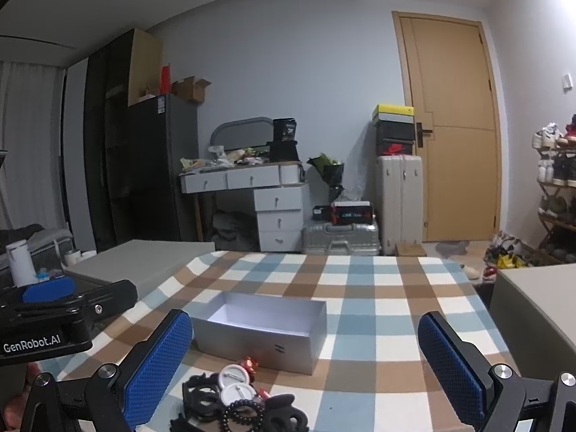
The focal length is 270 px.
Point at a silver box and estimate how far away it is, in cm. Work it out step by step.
Location: (320, 237)
Opposite edges: (302, 239), (379, 239)
Size in the image = 379 − 302 = 77 px
Actual size ≈ 46.2 cm
Distance from the camera = focal length × actual size / size in the image = 270 × 46.2 / 77 = 162.0 cm
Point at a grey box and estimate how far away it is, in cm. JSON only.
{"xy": [283, 348], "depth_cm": 32.0}
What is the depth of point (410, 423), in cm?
22.2
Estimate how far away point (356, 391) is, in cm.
28.5
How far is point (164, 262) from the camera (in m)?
0.652
